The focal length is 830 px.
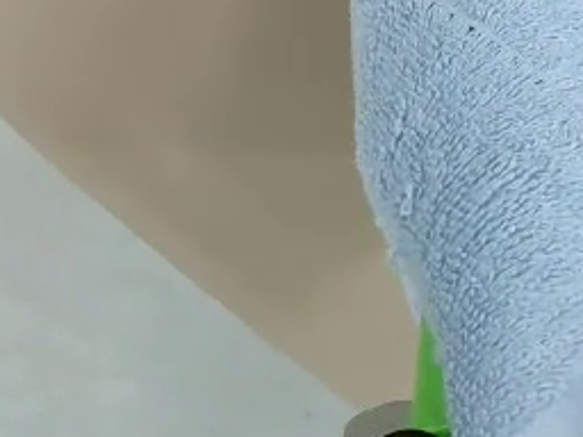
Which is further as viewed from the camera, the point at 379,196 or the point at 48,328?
the point at 48,328

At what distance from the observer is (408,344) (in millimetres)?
325

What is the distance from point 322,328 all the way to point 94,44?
0.14 m

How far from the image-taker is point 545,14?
0.419 ft

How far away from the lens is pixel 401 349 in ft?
1.07

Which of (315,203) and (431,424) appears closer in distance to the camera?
(431,424)

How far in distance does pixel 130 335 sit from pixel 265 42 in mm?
1253

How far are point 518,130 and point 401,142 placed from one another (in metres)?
0.02

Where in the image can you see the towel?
[493,69]

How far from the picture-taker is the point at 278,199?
11.83 inches

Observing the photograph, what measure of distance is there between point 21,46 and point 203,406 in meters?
1.31

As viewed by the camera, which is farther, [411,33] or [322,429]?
[322,429]

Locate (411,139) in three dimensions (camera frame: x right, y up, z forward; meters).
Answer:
(0.019, 0.012, 0.131)

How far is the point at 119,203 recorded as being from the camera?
0.31 meters

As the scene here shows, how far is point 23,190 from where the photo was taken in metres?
1.35

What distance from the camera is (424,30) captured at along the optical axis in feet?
0.44

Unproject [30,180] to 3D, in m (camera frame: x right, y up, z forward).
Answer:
(-0.437, 0.054, 1.337)

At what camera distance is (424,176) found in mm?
127
